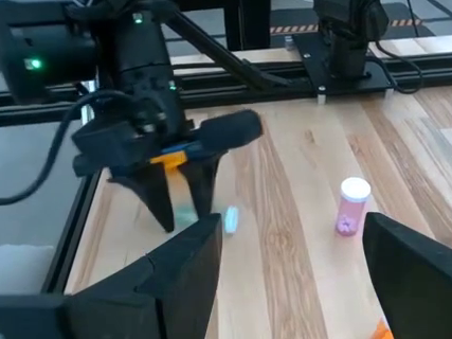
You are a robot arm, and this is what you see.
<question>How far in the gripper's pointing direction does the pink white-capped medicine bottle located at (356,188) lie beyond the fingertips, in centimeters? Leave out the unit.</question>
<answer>19.1</answer>
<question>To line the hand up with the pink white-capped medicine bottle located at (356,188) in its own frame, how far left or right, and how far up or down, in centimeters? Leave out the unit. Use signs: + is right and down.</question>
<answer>7.4, 7.0</answer>
